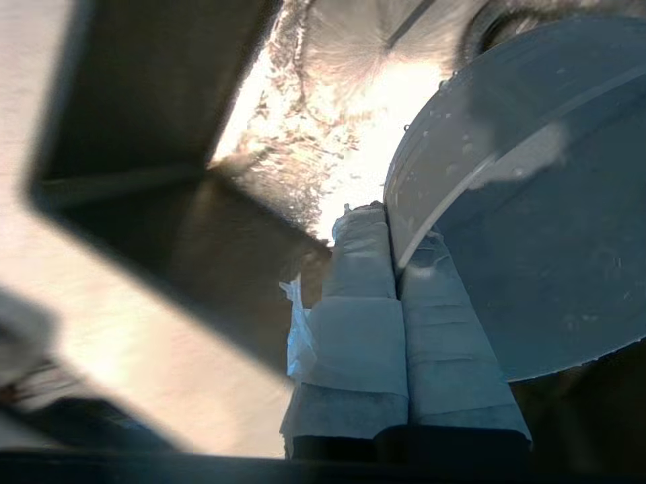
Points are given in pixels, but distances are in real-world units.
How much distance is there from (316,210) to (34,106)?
10.60 inches

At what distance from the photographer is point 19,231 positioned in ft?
1.018

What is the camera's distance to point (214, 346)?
0.294 meters

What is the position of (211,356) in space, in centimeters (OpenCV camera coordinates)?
(-7.4, 7.7, 29.4)

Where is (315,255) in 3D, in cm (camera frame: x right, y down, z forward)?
(-0.8, 1.4, 46.0)

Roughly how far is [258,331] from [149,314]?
0.249 ft

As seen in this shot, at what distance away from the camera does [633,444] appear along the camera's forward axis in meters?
0.337

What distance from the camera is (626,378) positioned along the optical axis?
38.1 cm

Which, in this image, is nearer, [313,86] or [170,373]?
[170,373]

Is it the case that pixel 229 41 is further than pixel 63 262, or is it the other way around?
pixel 229 41

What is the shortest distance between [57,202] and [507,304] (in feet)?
1.047

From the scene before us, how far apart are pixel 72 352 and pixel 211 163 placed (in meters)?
0.251

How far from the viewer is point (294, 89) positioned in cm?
46.0

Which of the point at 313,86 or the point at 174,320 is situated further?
the point at 313,86

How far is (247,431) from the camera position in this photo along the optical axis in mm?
301

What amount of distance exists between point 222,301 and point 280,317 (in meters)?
0.047

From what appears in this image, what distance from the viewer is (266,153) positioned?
48.5 cm

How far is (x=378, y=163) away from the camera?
463mm

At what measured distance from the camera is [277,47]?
451 millimetres

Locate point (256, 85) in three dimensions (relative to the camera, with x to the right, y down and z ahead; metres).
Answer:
(-0.071, -0.167, 0.468)

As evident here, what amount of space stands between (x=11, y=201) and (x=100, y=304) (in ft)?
0.309
